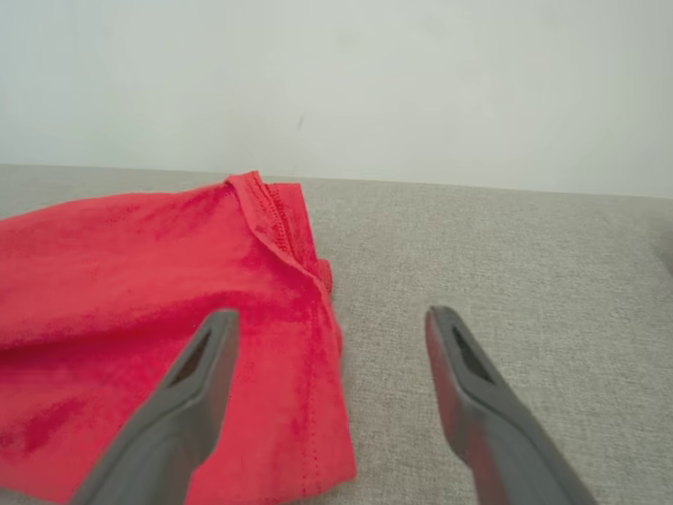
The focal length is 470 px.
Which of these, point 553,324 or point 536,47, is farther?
point 536,47

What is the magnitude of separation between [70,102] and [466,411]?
2.280 feet

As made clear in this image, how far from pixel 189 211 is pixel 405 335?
5.14 inches

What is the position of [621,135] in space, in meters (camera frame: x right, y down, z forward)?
(0.311, -0.128, 0.509)

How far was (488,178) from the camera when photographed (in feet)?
1.838

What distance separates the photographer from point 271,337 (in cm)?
20.0

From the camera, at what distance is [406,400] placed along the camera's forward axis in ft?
0.634

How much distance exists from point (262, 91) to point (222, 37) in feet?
0.227

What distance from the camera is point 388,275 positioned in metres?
0.271

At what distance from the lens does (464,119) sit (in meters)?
0.538

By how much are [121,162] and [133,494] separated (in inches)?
26.08

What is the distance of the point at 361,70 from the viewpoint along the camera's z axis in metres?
0.538

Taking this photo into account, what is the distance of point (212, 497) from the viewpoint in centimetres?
15.0

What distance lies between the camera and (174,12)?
0.551 m

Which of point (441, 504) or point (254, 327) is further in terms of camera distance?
point (254, 327)

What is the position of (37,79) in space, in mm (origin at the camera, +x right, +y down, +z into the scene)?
(-382, -220, 620)

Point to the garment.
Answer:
[53,331]

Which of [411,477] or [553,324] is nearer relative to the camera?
[411,477]
